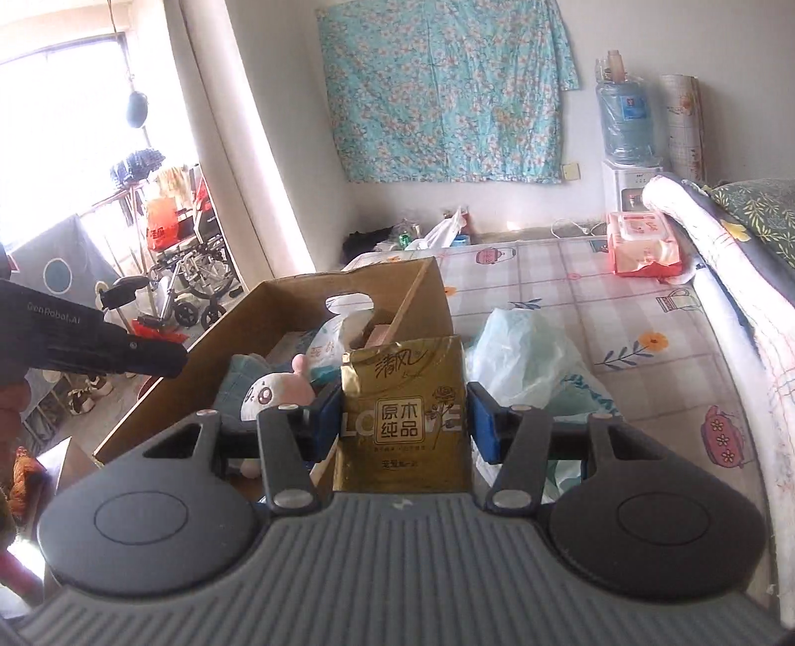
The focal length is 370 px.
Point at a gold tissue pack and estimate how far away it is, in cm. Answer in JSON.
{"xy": [403, 398], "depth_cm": 11.7}
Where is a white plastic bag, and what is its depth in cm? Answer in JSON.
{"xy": [522, 358], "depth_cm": 26.1}
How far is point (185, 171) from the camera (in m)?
2.44
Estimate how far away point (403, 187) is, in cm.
201.9
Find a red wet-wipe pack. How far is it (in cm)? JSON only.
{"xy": [641, 244], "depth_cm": 45.8}
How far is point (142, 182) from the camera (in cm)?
211.2
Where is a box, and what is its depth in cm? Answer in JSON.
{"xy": [298, 298], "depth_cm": 55.1}
